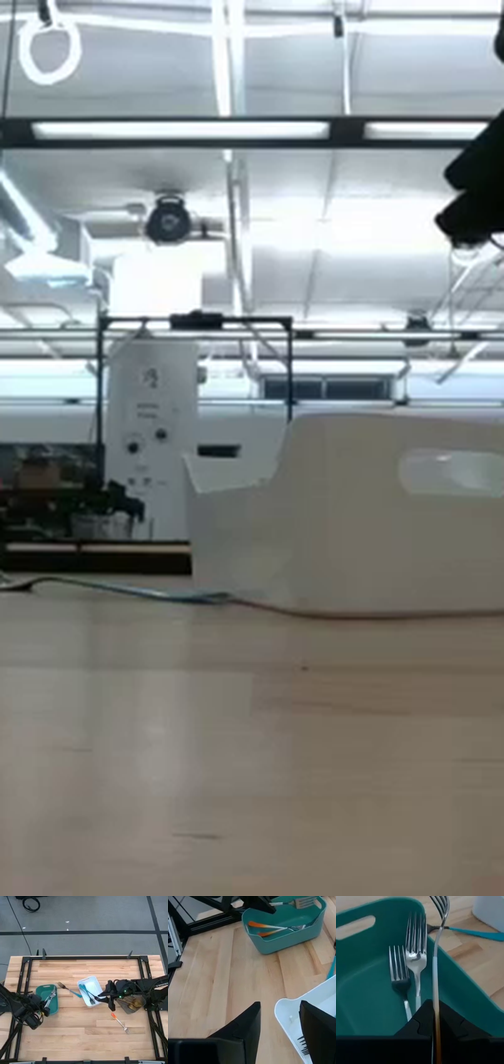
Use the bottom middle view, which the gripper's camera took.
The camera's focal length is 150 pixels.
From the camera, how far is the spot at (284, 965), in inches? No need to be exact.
The camera is 14 inches from the spot at (284, 965).
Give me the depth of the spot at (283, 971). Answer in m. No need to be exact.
The spot at (283, 971) sits about 0.36 meters away.
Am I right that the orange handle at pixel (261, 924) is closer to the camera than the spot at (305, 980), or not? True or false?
false
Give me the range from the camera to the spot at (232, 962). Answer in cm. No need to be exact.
That's 44 centimeters.
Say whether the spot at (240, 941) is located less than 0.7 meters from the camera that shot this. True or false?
true
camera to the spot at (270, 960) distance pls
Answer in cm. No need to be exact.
Roughly 39 centimeters.
